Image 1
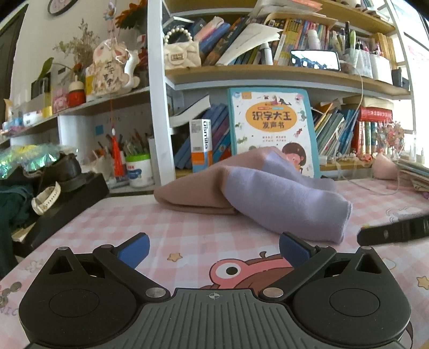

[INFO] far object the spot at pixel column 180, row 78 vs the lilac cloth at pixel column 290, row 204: the spot at pixel column 180, row 78
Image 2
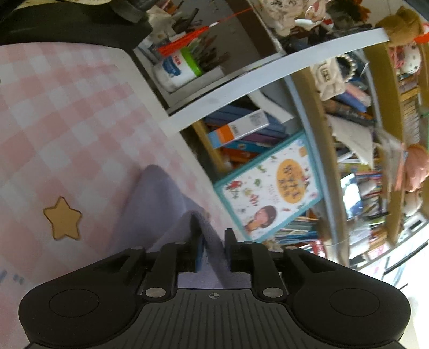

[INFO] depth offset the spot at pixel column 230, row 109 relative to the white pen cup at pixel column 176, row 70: 67 mm
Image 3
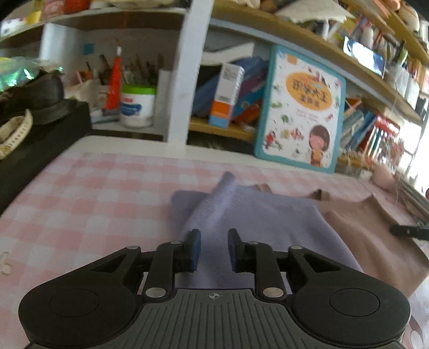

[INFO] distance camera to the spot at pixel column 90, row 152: 307 mm
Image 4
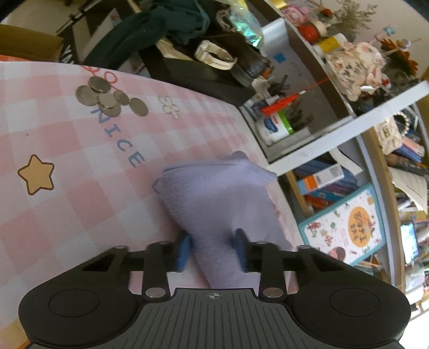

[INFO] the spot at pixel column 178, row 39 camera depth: 303 mm
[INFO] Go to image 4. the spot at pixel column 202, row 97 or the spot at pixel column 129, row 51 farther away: the spot at pixel column 202, row 97
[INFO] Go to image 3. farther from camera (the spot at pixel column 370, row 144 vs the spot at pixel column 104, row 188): the spot at pixel column 370, row 144
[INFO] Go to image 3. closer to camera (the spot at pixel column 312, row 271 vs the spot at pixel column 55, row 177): the spot at pixel column 312, row 271
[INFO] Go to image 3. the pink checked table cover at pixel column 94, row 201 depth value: 206 mm
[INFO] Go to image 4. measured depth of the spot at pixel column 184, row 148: 227 mm
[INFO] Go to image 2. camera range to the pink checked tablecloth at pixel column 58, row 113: 140 mm
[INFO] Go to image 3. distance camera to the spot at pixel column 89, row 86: 405 mm
